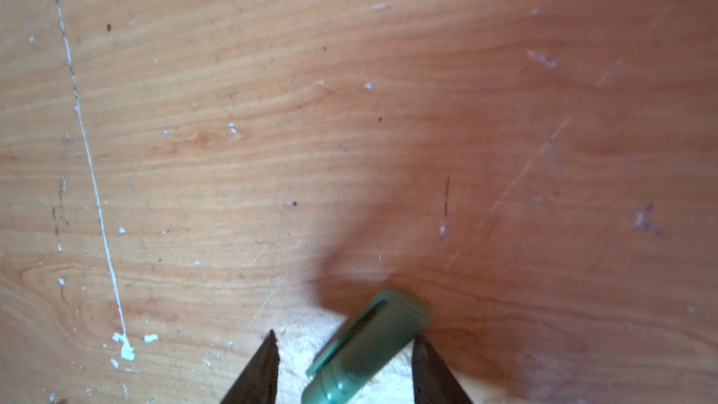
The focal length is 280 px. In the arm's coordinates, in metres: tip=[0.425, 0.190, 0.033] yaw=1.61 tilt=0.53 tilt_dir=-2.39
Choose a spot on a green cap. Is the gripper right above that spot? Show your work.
Green cap: at (361, 356)
Spot straight below the gripper: (346, 344)
Gap right in the image ≈ 0.006 m
Gap up in the image ≈ -0.002 m
Image right, in the arm's axes = (cos(yaw), sin(yaw)) = (cos(1.61), sin(1.61)) = (-0.039, 0.999)
Image up, in the arm's axes = (-sin(yaw), cos(yaw)) = (-0.999, -0.039)
Move = gap right * image right + gap up * image up = 0.006 * (-0.039, 0.999) + (-0.002) * (-0.999, -0.039) = (0.002, 0.006) m
New position = tip + move = (0.425, 0.190) + (0.002, 0.006) = (0.427, 0.196) m
Distance to move = sqrt(0.002^2 + 0.006^2) = 0.006 m
Lined up (within 0.02 m)? 0.006 < 0.02, so yes
